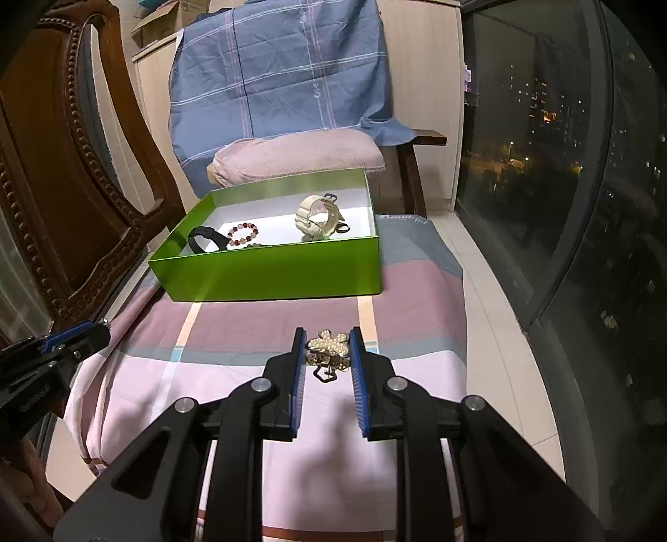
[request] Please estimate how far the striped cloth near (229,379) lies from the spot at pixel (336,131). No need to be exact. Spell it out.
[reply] sixty-six centimetres
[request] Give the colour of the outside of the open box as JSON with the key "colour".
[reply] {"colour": "green"}
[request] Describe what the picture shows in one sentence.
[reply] A gripper holds a small ornate trinket above a cloth-covered surface, with an open green box of bracelets and watch-like items behind it, beside dark windows looking out on city lights at night.
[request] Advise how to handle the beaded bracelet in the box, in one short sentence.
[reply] Grip it gently and lift it slowly so the strand isn't strained.
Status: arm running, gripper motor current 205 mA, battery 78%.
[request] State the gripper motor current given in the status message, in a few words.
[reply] 205 mA
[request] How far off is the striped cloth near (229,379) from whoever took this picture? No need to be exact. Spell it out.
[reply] twenty-one centimetres
